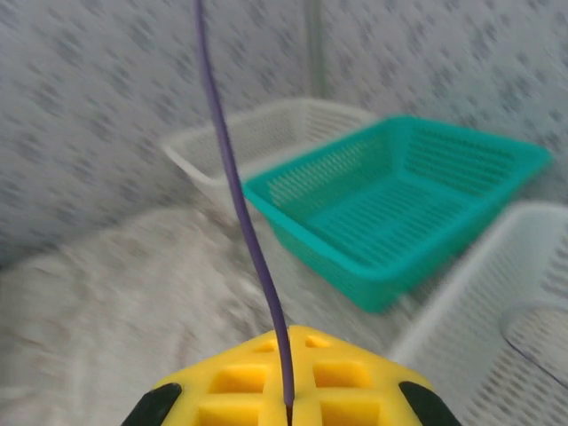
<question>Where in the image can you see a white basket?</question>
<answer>(519,297)</answer>
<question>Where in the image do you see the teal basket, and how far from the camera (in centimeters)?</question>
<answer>(418,200), 57.0 centimetres</answer>
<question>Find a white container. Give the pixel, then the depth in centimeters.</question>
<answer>(266,133), 77.9 centimetres</answer>
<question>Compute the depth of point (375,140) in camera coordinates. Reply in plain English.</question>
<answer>60.2 centimetres.</answer>
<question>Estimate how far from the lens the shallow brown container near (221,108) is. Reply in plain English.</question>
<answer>The camera can't see the shallow brown container from here.</answer>
